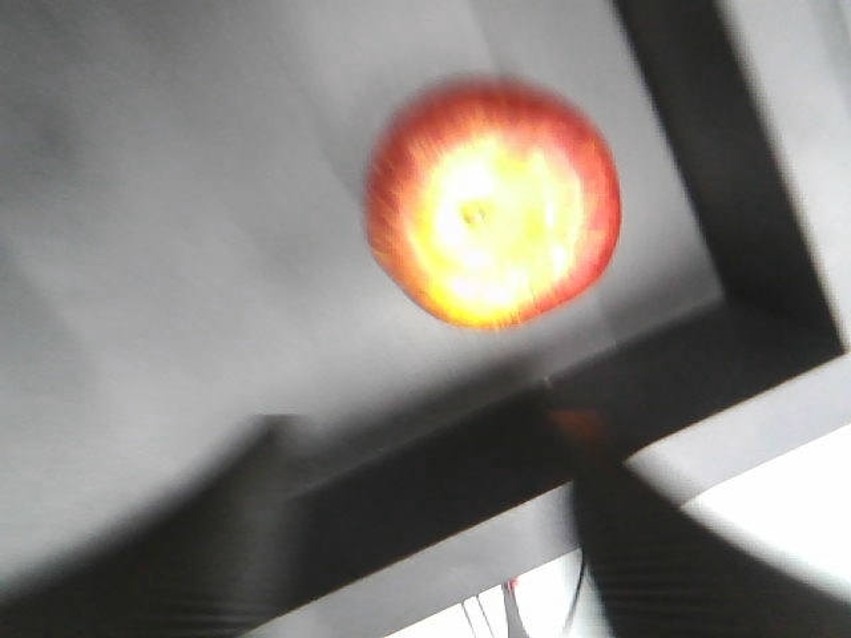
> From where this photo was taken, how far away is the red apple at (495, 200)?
It's about 16.4 cm away.
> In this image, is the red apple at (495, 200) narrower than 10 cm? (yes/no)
yes
